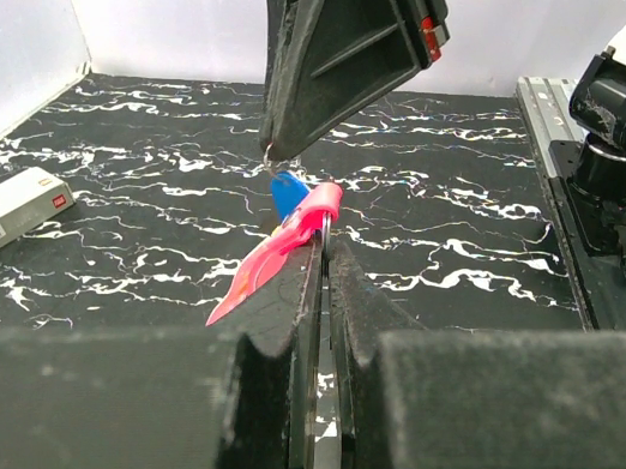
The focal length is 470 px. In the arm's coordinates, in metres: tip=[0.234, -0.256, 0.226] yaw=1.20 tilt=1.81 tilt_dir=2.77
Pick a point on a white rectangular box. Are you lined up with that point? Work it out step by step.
White rectangular box: pixel (16, 206)
Where the gripper would land if lowered vertically: (324, 252)
Error right in the image ≈ -0.318 m
Error up in the image ≈ 0.256 m
Image right, in the arm's axes = (cos(yaw), sin(yaw)) = (cos(1.20), sin(1.20)) = (0.362, 0.932)
Image up, in the arm's axes = (-sin(yaw), cos(yaw)) = (-0.932, 0.362)
Move = error right × image right + error up × image up = -0.318 × (0.362, 0.932) + 0.256 × (-0.932, 0.362) = (-0.354, -0.204) m
Target = tip + move = (0.234, -0.256) + (-0.354, -0.204) = (-0.120, -0.460) m
Distance to move = √((-0.354)² + (-0.204)²) = 0.409 m
Lined up (within 0.02 m)? 0.409 ≥ 0.02, so no
